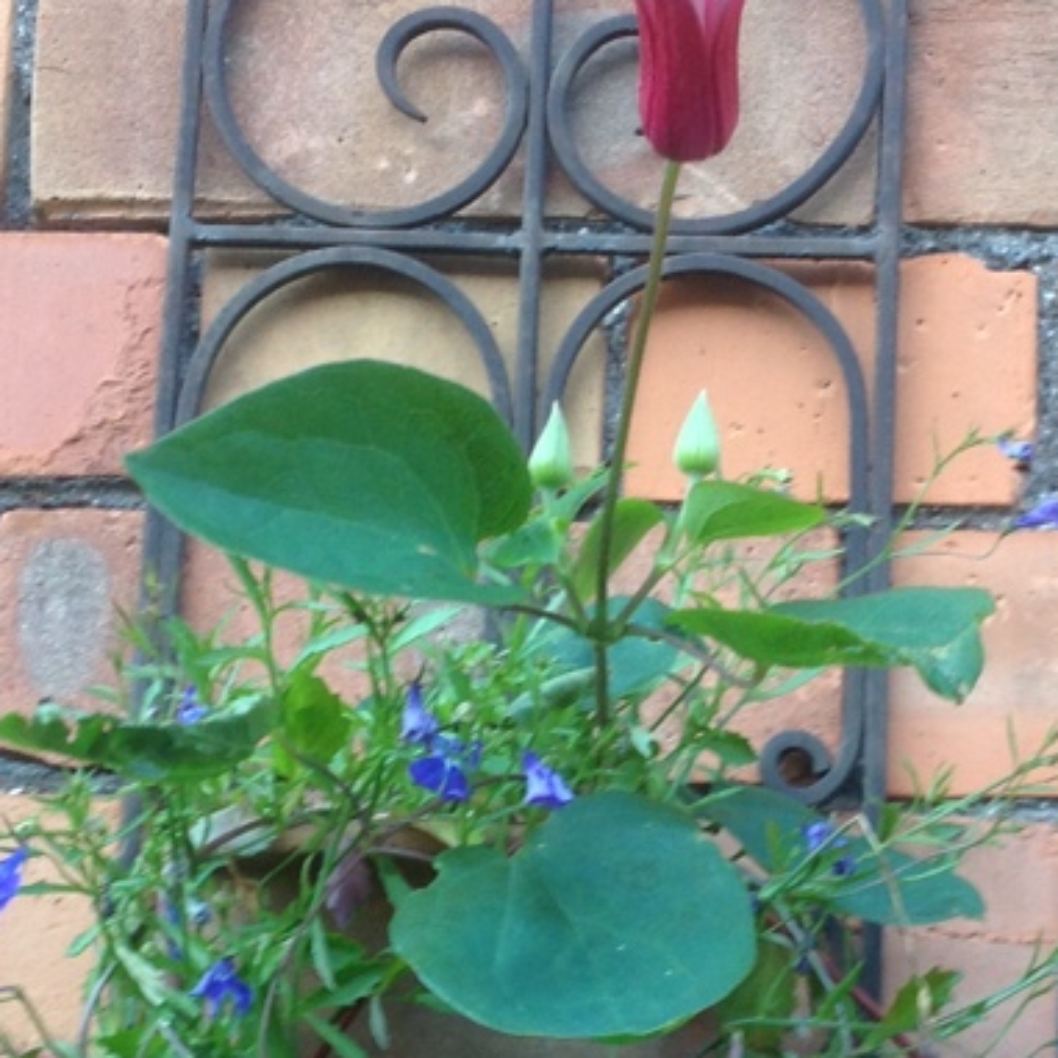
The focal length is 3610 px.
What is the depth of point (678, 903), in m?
0.74
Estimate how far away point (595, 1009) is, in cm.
71.3
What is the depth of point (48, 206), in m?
1.03
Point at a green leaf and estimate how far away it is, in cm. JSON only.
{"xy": [348, 481], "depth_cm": 73.7}
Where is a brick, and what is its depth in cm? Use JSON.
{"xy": [354, 112], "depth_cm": 102.7}
